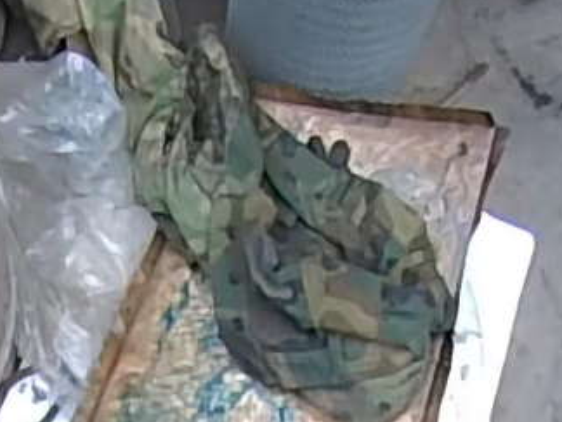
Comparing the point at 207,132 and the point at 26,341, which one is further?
the point at 207,132

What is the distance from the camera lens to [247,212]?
45.97 inches

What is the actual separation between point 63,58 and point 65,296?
0.300 meters

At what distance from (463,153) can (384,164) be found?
0.317 feet

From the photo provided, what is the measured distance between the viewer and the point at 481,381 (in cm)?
125.4

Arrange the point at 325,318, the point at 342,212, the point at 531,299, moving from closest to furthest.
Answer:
the point at 325,318, the point at 342,212, the point at 531,299

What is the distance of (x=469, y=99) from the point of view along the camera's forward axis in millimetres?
1509

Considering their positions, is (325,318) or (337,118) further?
(337,118)

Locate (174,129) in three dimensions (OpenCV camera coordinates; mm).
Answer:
(-126, -96, 1227)

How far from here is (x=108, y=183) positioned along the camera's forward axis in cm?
125.4

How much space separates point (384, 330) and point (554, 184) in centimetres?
49.2

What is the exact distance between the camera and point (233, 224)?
117.5 cm

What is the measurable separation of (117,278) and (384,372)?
13.34 inches

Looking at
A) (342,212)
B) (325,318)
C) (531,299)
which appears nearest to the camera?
(325,318)

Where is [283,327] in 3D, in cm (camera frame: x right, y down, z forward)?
(0.3, 12.6, 112.4)

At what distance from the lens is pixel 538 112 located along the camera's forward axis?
1.513m

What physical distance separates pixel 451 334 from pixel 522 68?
0.538m

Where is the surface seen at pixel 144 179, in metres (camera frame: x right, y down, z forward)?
(-0.158, -0.036, 1.200)

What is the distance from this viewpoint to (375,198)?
1.183 meters

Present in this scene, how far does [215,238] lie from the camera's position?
1180 mm

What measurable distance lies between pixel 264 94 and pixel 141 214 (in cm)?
22.5

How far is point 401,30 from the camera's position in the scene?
1254 millimetres

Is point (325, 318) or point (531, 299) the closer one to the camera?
point (325, 318)
